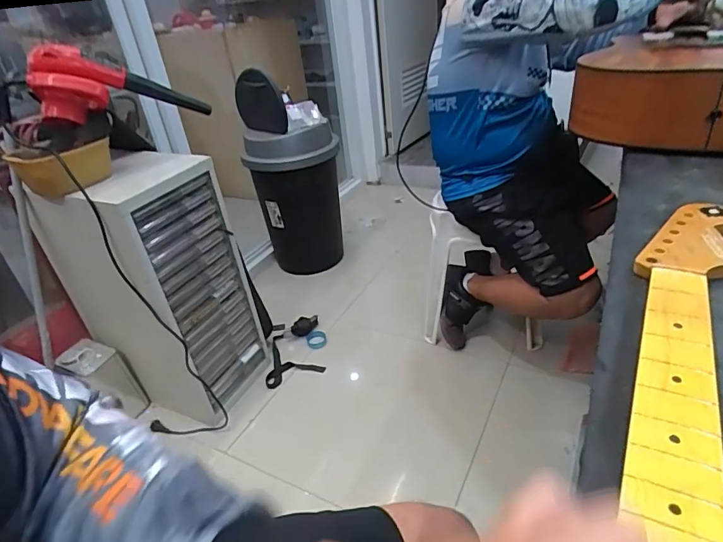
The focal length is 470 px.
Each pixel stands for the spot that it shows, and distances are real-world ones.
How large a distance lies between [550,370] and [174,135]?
1397mm

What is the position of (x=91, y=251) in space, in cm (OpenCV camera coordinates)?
(-62.2, -4.4, 107.8)

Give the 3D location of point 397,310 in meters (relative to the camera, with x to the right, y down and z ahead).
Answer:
(0.134, 0.149, 1.762)

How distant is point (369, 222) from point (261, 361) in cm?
104.3

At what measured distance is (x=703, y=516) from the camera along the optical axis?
24.5 cm

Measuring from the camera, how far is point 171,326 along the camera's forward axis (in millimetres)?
1127

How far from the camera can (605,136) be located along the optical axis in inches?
33.18

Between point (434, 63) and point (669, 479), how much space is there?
1031 mm

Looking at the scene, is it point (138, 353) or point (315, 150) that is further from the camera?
point (315, 150)

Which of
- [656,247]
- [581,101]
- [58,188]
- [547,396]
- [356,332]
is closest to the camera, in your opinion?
[656,247]

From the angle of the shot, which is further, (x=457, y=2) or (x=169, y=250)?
(x=169, y=250)

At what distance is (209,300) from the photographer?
4.155ft

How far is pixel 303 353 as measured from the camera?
1.599 metres

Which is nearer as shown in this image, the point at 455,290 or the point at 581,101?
the point at 581,101

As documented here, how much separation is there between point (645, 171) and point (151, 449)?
0.720 metres

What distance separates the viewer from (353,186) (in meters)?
2.761

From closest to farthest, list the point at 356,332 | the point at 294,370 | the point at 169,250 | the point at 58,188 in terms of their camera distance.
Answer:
the point at 58,188, the point at 169,250, the point at 294,370, the point at 356,332

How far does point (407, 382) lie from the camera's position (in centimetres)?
146.9

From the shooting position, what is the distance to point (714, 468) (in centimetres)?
26.5

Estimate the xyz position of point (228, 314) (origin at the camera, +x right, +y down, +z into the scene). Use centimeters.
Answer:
(-38.3, 12.4, 134.2)

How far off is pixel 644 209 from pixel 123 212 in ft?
3.183

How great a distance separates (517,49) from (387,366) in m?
0.956

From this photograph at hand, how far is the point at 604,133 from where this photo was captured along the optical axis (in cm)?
84.0
